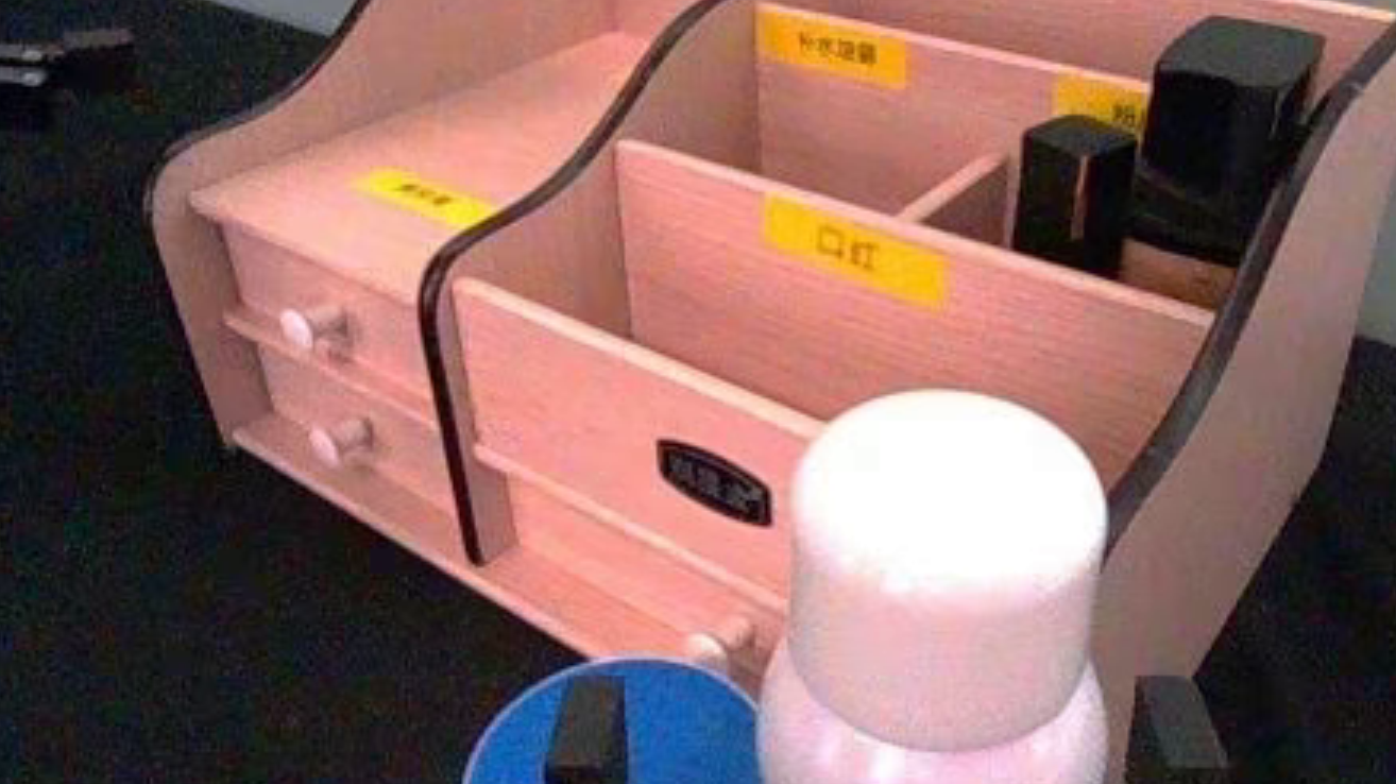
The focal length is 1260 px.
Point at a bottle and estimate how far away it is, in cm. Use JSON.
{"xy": [932, 709], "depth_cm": 13.3}
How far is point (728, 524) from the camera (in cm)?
26.3
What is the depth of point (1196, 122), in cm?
24.7
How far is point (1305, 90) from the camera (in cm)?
25.3
